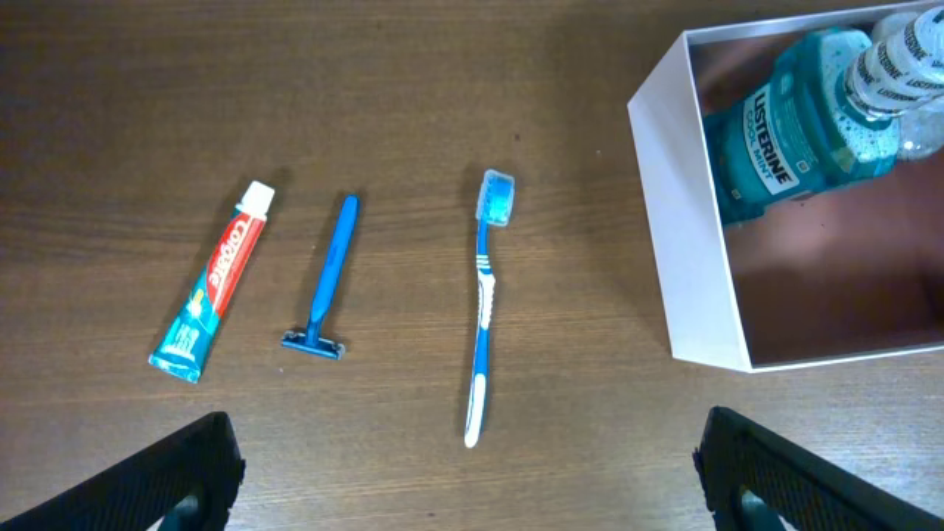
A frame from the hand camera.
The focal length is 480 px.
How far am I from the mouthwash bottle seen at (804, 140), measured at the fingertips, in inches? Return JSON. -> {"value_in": 9.0}
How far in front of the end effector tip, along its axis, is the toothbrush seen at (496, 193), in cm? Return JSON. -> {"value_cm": 25.1}
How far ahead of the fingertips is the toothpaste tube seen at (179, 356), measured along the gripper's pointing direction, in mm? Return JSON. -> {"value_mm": 189}
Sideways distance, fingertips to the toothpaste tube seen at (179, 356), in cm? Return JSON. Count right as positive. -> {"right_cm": -19.7}
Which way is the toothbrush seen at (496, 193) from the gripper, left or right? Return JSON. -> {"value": "right"}
